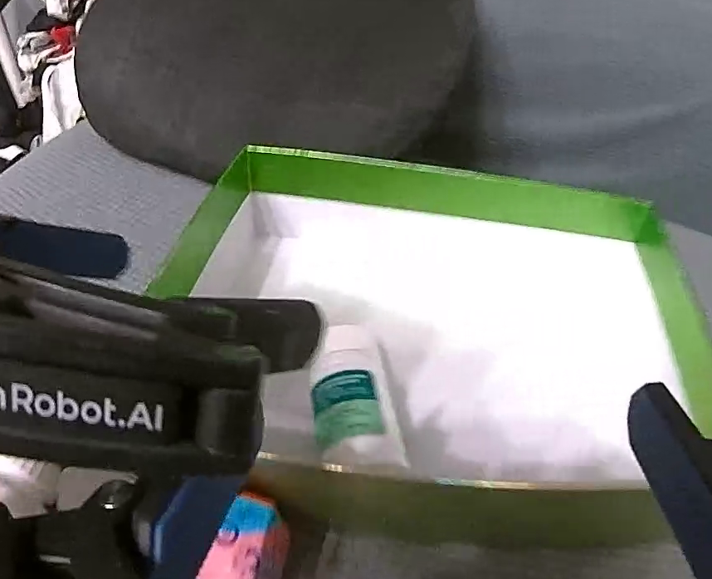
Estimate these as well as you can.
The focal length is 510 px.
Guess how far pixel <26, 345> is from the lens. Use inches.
The camera is 2.7 inches from pixel <26, 345>.
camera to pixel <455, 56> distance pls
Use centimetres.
It's roughly 32.5 centimetres from the lens.
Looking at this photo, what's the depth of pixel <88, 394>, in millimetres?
Pixel <88, 394> sits about 75 millimetres away.
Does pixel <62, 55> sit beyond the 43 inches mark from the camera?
no
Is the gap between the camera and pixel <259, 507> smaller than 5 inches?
no
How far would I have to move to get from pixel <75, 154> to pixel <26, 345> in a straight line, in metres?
~0.470 metres
